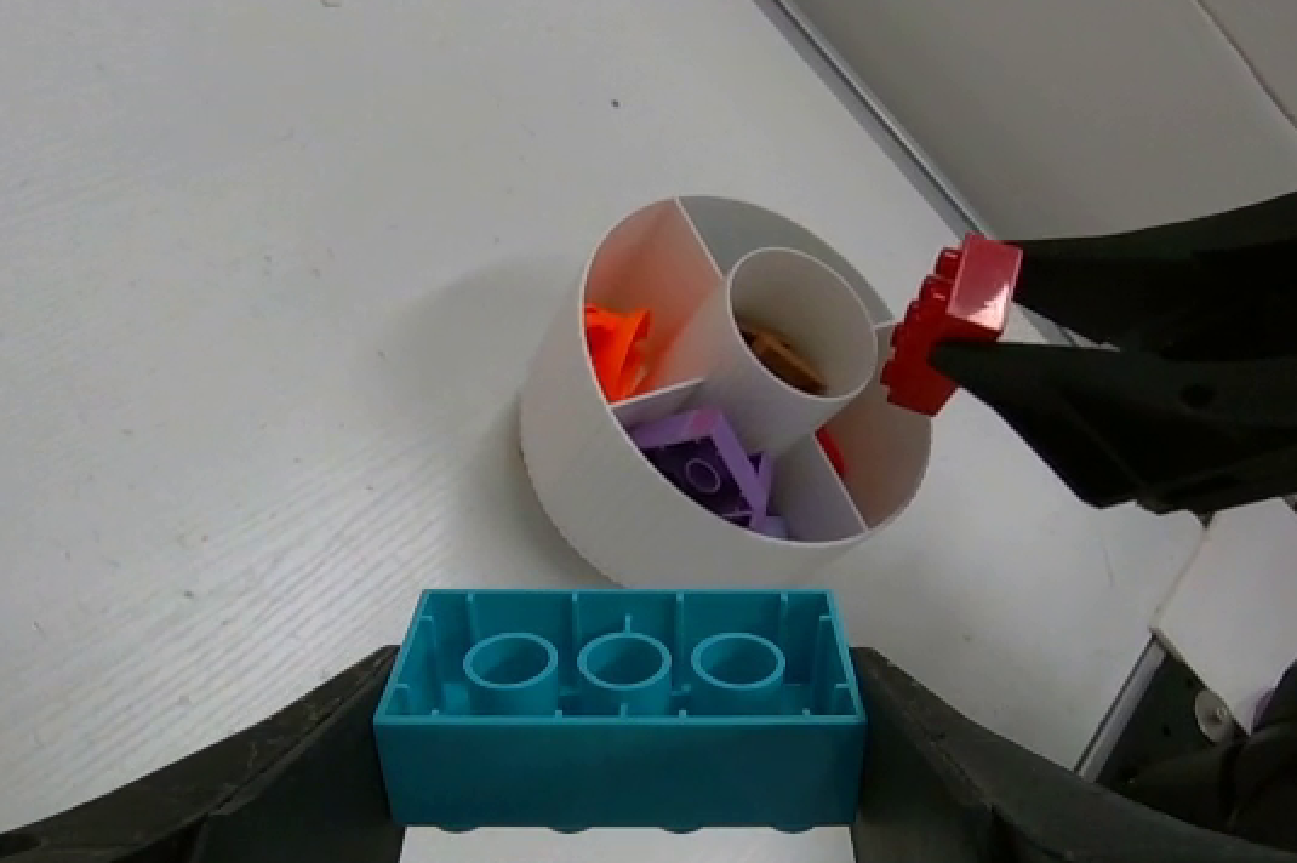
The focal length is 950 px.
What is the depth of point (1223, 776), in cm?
40.6
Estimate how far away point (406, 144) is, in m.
0.433
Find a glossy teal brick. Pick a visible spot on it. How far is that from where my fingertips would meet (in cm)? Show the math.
Where the fingertips would meet: at (624, 667), depth ≈ 14.9 cm
Glossy teal brick: at (539, 665), depth ≈ 13.9 cm
Forward = object depth - fingertip depth = 13.9 - 14.9 = -1.0 cm
Right of the fingertips ≈ -1.2 cm
Down from the fingertips ≈ -0.1 cm
Total distance = √(forward² + right² + down²) = √((-1.0)² + (-1.2)² + (-0.1)²) = 1.6 cm
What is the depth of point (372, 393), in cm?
38.0
